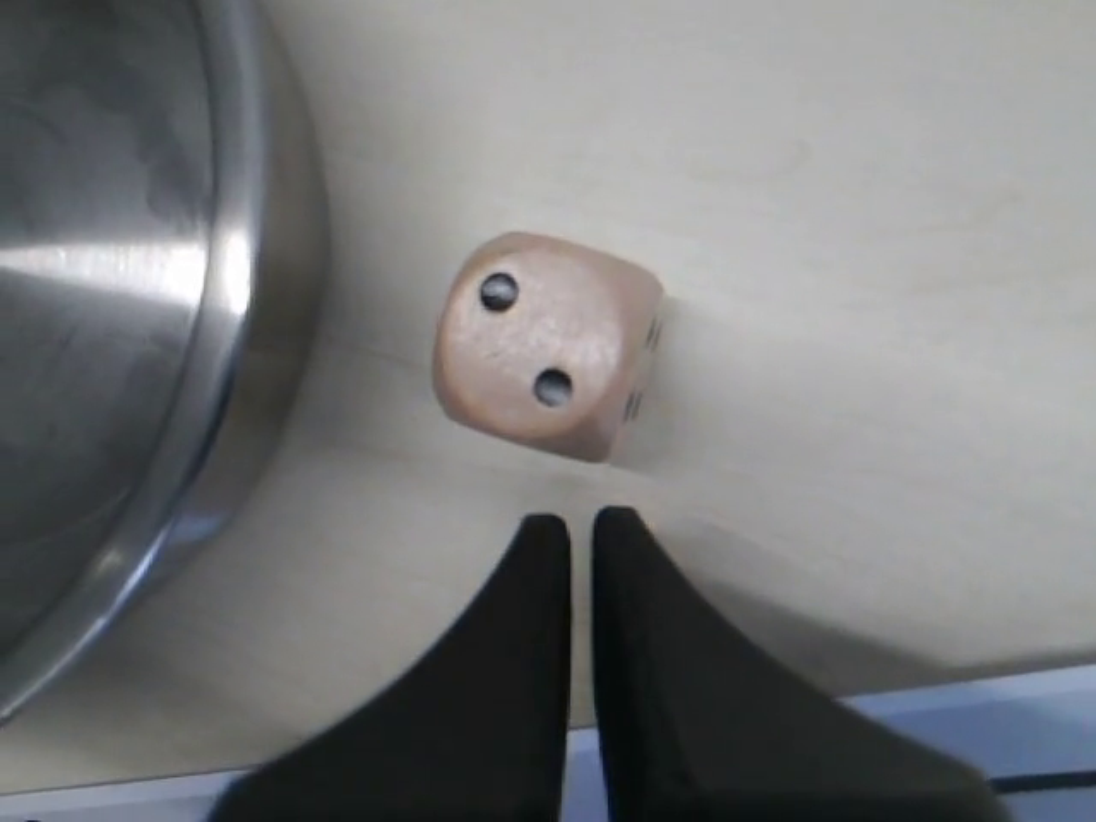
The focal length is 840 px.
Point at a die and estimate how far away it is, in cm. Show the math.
Location: (550, 329)
Edge pixels: (517, 442), (574, 244)
Size in pixels = sqrt((574 - 517)^2 + (442 - 244)^2) = 206 px
Physical size ≈ 3.0 cm
Distance from the camera = focal length * physical size / size in pixels = 840 * 3.0 / 206 = 12.2 cm
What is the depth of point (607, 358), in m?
0.119
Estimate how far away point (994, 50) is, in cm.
13.8
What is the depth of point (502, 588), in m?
0.092
